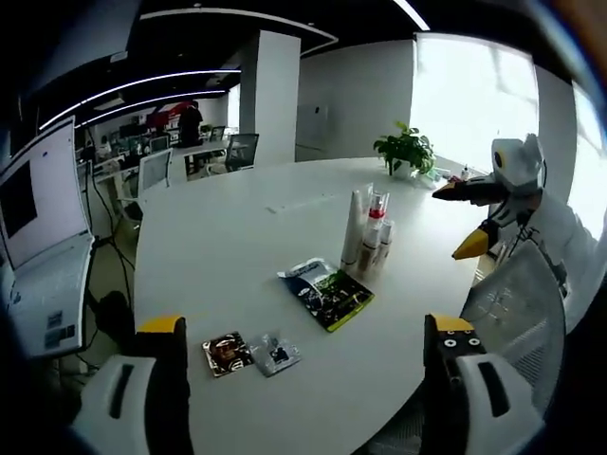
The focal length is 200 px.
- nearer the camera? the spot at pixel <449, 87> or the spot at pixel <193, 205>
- the spot at pixel <193, 205>
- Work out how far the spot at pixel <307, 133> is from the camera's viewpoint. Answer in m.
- approx. 3.45 m
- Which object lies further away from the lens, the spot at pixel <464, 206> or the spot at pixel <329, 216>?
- the spot at pixel <464, 206>
